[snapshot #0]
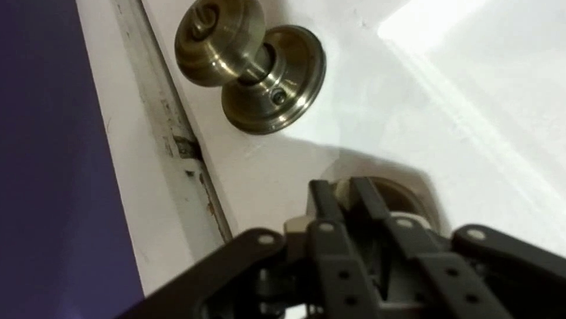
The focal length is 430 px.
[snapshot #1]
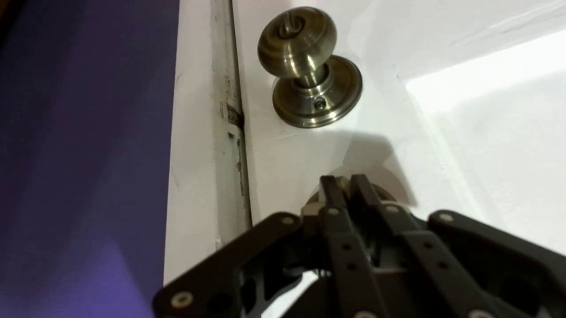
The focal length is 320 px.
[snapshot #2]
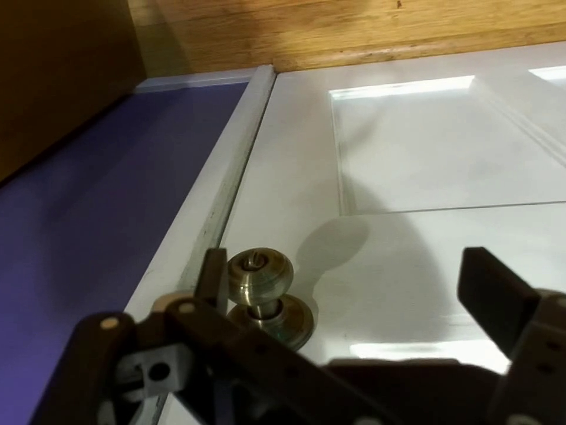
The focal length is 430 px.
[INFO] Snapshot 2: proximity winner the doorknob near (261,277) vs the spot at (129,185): the doorknob near (261,277)
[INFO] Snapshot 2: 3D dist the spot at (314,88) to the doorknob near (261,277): 73.7 cm
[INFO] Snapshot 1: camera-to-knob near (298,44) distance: 19.4 cm
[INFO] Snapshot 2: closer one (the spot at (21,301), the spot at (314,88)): the spot at (21,301)
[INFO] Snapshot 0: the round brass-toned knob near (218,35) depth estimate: 19.8 cm
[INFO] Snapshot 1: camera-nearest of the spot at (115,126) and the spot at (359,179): the spot at (359,179)
